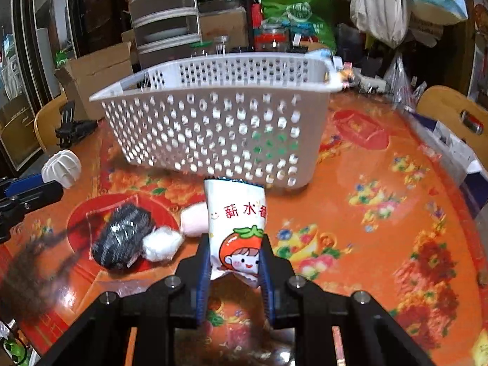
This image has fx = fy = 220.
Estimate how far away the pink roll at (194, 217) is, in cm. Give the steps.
Real span ≈ 3.1 cm
Edges: (194, 203), (194, 237)
Span in pixels = 237 − 203 = 34 px
Distance = focal length × real span / span in pixels = 220 × 3.1 / 34 = 20.1 cm
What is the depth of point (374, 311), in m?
0.05
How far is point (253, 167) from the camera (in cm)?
22.3
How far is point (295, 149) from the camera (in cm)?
19.1
